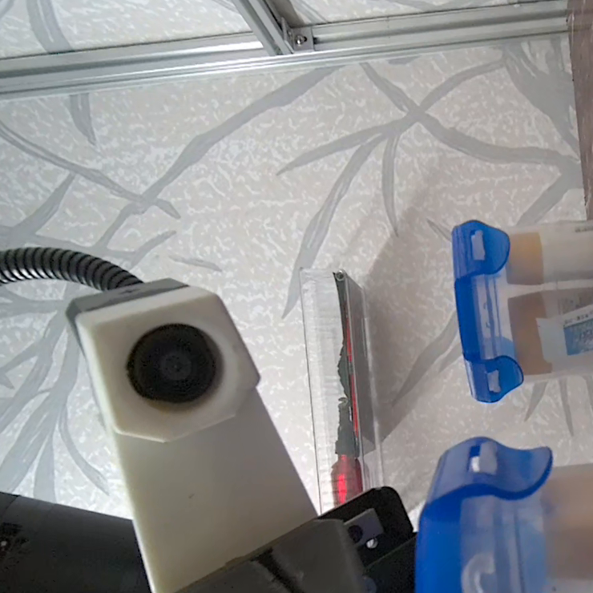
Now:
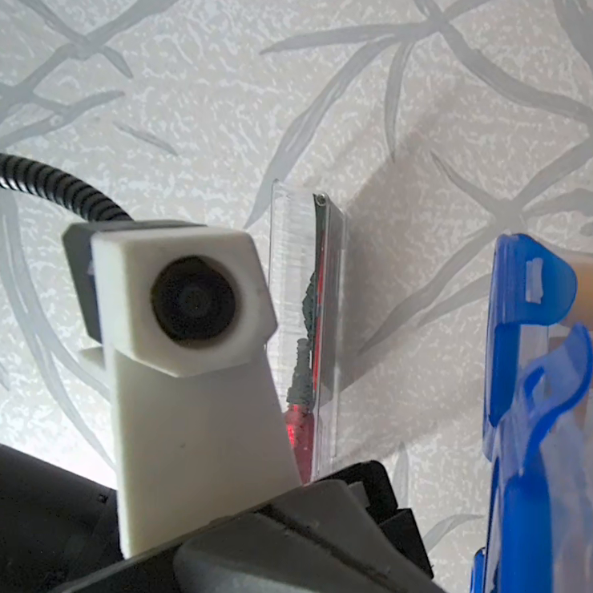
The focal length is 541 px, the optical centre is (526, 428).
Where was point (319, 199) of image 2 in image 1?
[338, 276]
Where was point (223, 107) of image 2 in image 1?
[253, 224]
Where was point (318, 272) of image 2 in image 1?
[346, 339]
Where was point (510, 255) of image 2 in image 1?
[460, 233]
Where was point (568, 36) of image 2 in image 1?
[527, 98]
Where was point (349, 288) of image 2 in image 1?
[376, 350]
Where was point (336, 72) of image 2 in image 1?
[339, 174]
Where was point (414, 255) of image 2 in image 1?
[427, 309]
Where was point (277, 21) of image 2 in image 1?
[287, 146]
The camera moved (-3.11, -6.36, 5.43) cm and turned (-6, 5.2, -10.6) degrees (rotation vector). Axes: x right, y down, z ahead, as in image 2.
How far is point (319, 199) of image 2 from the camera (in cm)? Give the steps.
In image 1: (338, 276)
Lens distortion: small, but non-square pixels can throw off triangulation
Depth ≈ 57.5 cm
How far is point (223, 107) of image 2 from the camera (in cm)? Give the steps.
In image 1: (253, 224)
Lens distortion: small, but non-square pixels can throw off triangulation
Depth ≈ 64.7 cm
